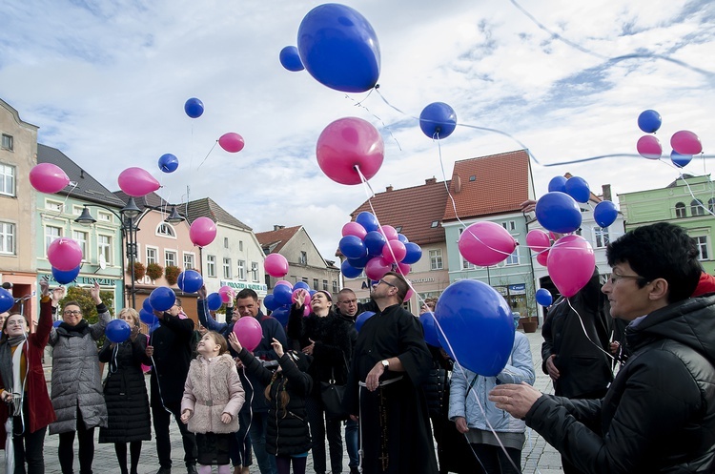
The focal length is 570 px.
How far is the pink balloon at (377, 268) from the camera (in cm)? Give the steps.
Edges: (366, 276), (384, 261)
Real span ≈ 28.0 cm
Span in pixels = √((384 - 366)² + (276 - 261)²) = 23 px
Distance = focal length × real span / span in pixels = 570 × 28.0 / 23 = 693.9 cm
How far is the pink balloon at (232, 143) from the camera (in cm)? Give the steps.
Edges: (217, 142), (244, 142)
Real span ≈ 35.3 cm
Span in pixels = 244 - 217 = 27 px
Distance = focal length × real span / span in pixels = 570 × 35.3 / 27 = 745.2 cm
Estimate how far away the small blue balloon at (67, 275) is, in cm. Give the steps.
Edges: (51, 271), (80, 269)
Real span ≈ 34.2 cm
Span in pixels = √((80 - 51)² + (271 - 269)²) = 29 px
Distance = focal length × real span / span in pixels = 570 × 34.2 / 29 = 672.2 cm
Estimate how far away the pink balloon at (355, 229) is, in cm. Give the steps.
Edges: (342, 228), (366, 232)
Real span ≈ 32.0 cm
Span in pixels = √((366 - 342)² + (232 - 228)²) = 24 px
Distance = focal length × real span / span in pixels = 570 × 32.0 / 24 = 760.0 cm
